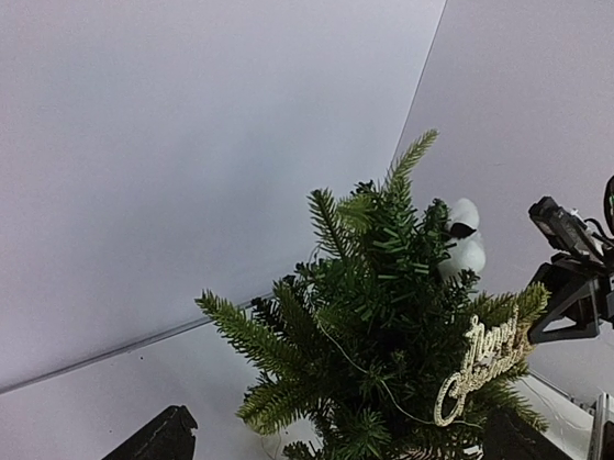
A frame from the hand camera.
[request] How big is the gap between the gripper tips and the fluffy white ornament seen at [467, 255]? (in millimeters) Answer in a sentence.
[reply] The straight-line distance between the gripper tips and the fluffy white ornament seen at [467, 255] is 170 mm.
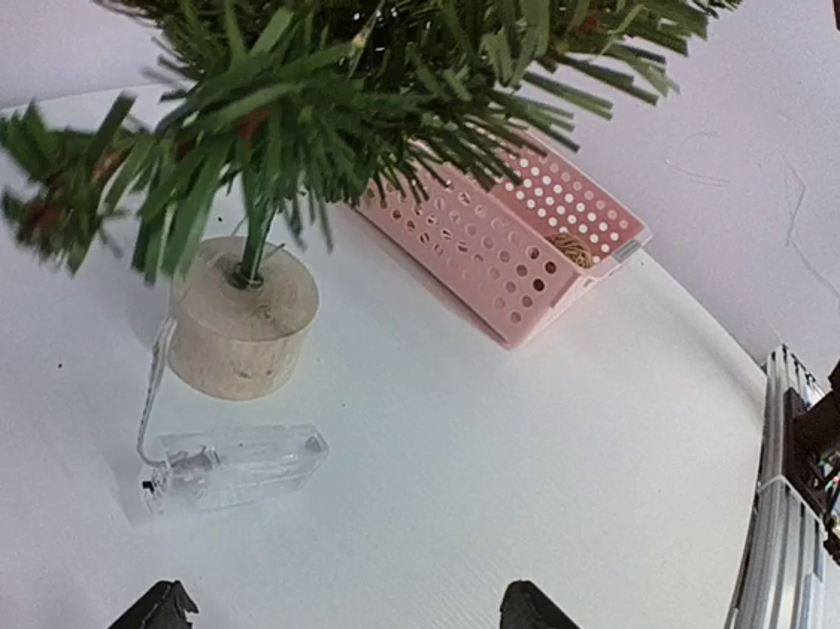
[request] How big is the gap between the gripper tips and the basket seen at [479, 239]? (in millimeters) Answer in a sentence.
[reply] The straight-line distance between the gripper tips and the basket seen at [479, 239] is 285 mm.
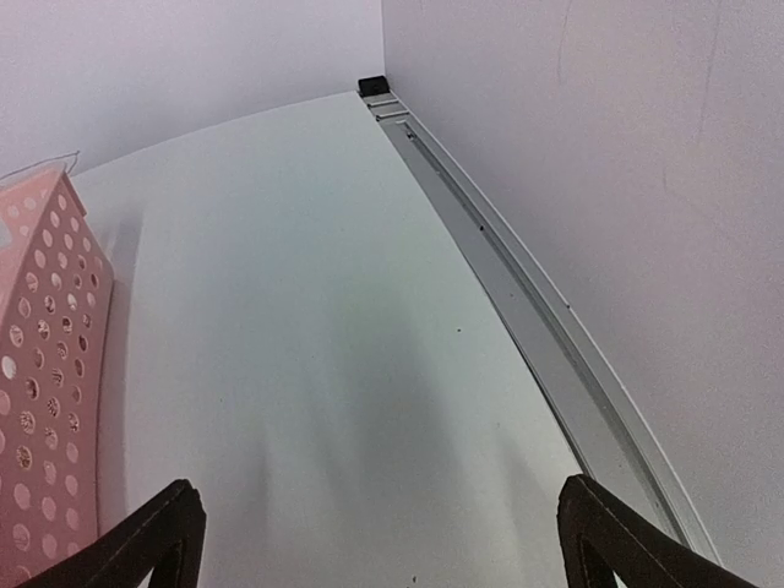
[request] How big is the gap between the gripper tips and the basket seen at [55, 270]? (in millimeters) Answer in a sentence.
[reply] The straight-line distance between the gripper tips and the basket seen at [55, 270] is 183 mm.
